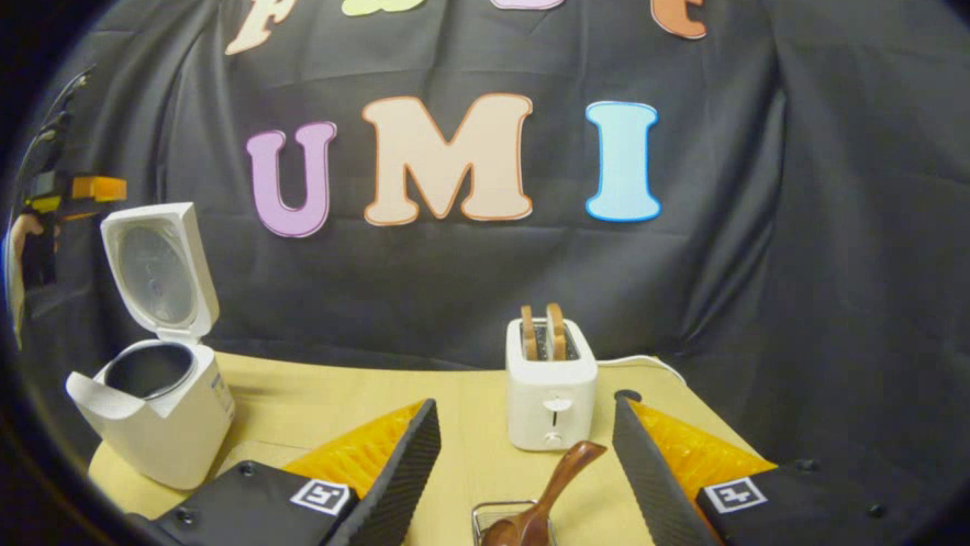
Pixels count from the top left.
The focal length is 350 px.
> how wide the toaster is in centimeters?
roughly 11.9 centimetres
> The toaster @ (552, 386) and the table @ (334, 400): distance in centimeters?
It's about 42.8 centimetres.
> Quick one: the table or the toaster, which is farther out from the camera?
I'd go with the table.
